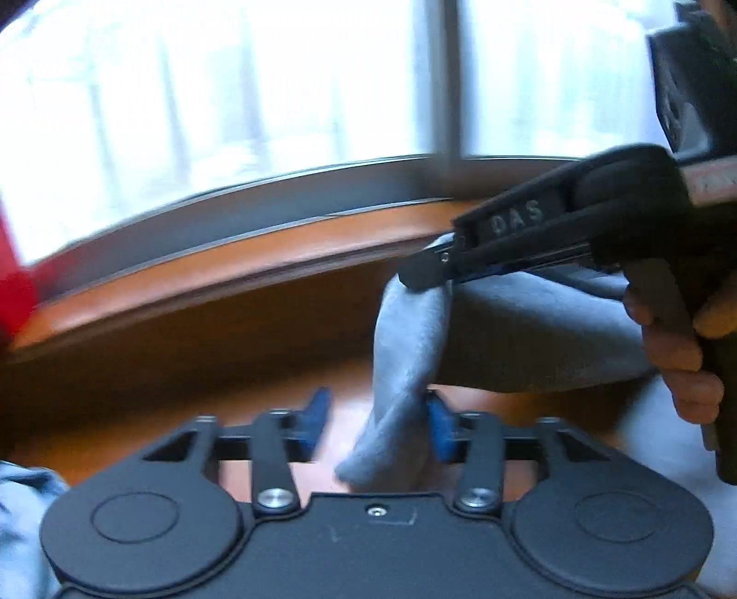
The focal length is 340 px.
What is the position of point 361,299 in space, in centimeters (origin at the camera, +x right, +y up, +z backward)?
(-1.5, 1.4, -31.1)

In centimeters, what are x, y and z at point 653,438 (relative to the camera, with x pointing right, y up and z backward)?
(22.3, -10.1, -19.8)

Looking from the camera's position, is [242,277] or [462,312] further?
[242,277]

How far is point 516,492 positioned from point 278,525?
0.600ft

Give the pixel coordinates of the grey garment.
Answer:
(406, 368)

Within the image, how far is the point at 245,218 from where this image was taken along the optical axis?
1.190 ft

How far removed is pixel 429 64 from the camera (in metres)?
0.33

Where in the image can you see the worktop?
(258,322)

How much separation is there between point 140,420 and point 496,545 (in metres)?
0.33

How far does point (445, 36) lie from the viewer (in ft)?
0.97

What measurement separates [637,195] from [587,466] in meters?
0.07

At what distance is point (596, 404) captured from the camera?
23.9cm

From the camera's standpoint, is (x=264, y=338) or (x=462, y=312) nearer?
(x=462, y=312)

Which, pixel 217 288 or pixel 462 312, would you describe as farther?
pixel 217 288

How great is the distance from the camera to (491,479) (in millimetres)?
64

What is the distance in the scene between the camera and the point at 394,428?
13.1 cm

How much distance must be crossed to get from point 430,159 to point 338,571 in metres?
0.42

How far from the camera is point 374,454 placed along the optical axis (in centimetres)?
13.2

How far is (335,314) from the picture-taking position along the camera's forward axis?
0.31 m
